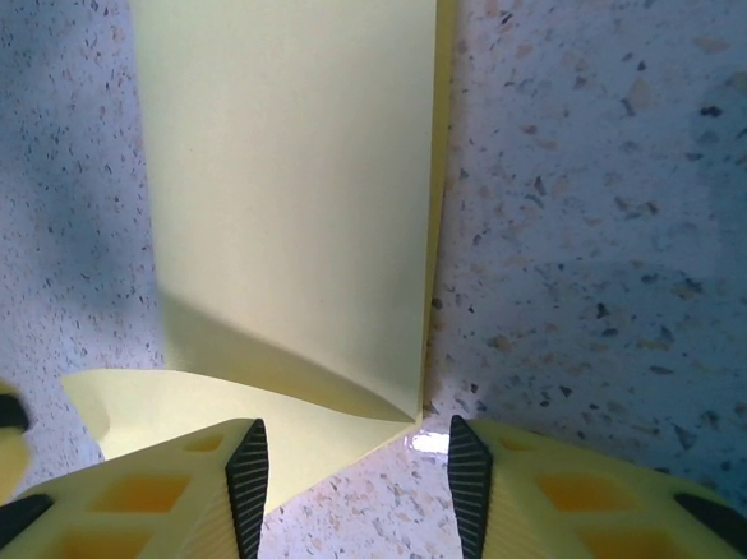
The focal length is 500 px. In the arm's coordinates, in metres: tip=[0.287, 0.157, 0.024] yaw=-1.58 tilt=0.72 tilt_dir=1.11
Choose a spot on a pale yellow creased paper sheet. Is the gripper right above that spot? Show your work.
Pale yellow creased paper sheet: at (291, 81)
Going straight down, the gripper lands at: (407, 410)
Error right in the image ≈ -0.028 m
Error up in the image ≈ 0.070 m
Image right, in the arm's axes = (cos(yaw), sin(yaw)) = (cos(-1.58), sin(-1.58)) = (-0.009, -1.000)
Image up, in the arm's axes = (-sin(yaw), cos(yaw)) = (1.000, -0.009)
Move = error right * image right + error up * image up = -0.028 * (-0.009, -1.000) + 0.070 * (1.000, -0.009) = (0.070, 0.027) m
New position = tip + move = (0.287, 0.157) + (0.070, 0.027) = (0.357, 0.184) m
Distance to move = sqrt(0.070^2 + 0.027^2) = 0.075 m
Lined up (within 0.02 m)? 0.075 >= 0.02, so no
